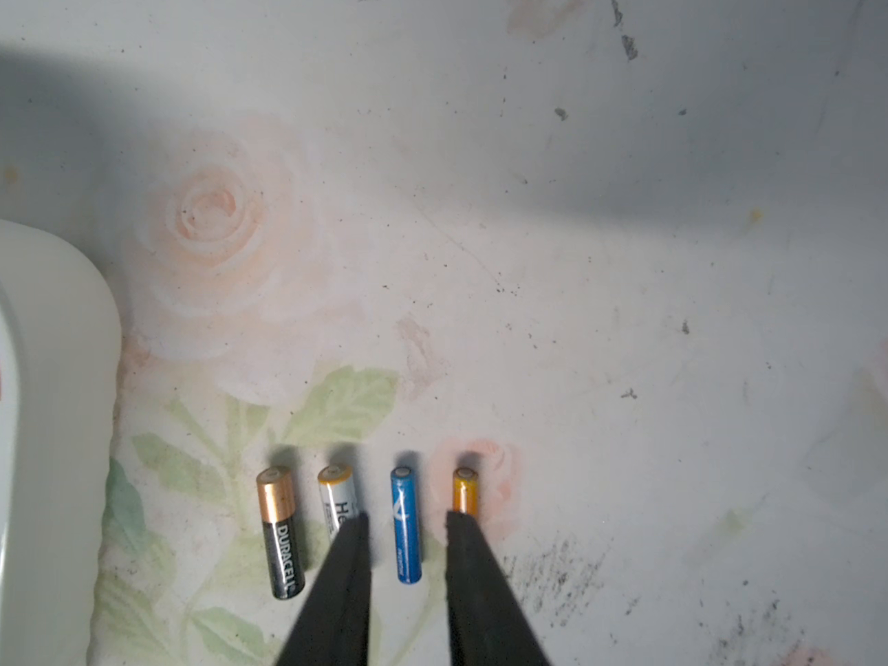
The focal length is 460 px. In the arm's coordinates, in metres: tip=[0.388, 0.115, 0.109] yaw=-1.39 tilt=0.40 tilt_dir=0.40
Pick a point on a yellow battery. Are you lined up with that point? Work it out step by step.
Yellow battery: pixel (466, 477)
Where the gripper would land: (416, 379)
Gap right in the image ≈ 0.021 m
Gap up in the image ≈ -0.035 m
Image right, in the arm's axes = (cos(yaw), sin(yaw)) = (cos(-1.39), sin(-1.39)) = (0.180, -0.984)
Image up, in the arm's axes = (-sin(yaw), cos(yaw)) = (0.984, 0.180)
Move = gap right * image right + gap up * image up = 0.021 * (0.180, -0.984) + (-0.035) * (0.984, 0.180) = (-0.031, -0.027) m
Target = tip + move = (0.388, 0.115) + (-0.031, -0.027) = (0.357, 0.088) m
Length of the move = sqrt((-0.031)^2 + (-0.027)^2) = 0.041 m
Lined up (within 0.02 m)? 0.041 >= 0.02, so no
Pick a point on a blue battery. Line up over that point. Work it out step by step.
Blue battery: pixel (401, 477)
Where the gripper would land: (416, 379)
Gap right in the image ≈ -0.005 m
Gap up in the image ≈ -0.036 m
Image right, in the arm's axes = (cos(yaw), sin(yaw)) = (cos(-1.39), sin(-1.39)) = (0.180, -0.984)
Image up, in the arm's axes = (-sin(yaw), cos(yaw)) = (0.984, 0.180)
Move = gap right * image right + gap up * image up = -0.005 * (0.180, -0.984) + (-0.036) * (0.984, 0.180) = (-0.036, -0.002) m
Target = tip + move = (0.388, 0.115) + (-0.036, -0.002) = (0.352, 0.113) m
Length of the move = sqrt((-0.036)^2 + (-0.002)^2) = 0.036 m
Lined up before the move (within 0.02 m)? 0.036 >= 0.02, so no
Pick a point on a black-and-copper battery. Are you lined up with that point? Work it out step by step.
Black-and-copper battery: pixel (277, 506)
Where the gripper would land: (416, 379)
Gap right in the image ≈ -0.055 m
Gap up in the image ≈ -0.047 m
Image right, in the arm's axes = (cos(yaw), sin(yaw)) = (cos(-1.39), sin(-1.39)) = (0.180, -0.984)
Image up, in the arm's axes = (-sin(yaw), cos(yaw)) = (0.984, 0.180)
Move = gap right * image right + gap up * image up = -0.055 * (0.180, -0.984) + (-0.047) * (0.984, 0.180) = (-0.056, 0.046) m
Target = tip + move = (0.388, 0.115) + (-0.056, 0.046) = (0.332, 0.161) m
Length of the move = sqrt((-0.056)^2 + 0.046^2) = 0.072 m
Lined up (within 0.02 m)? 0.072 >= 0.02, so no
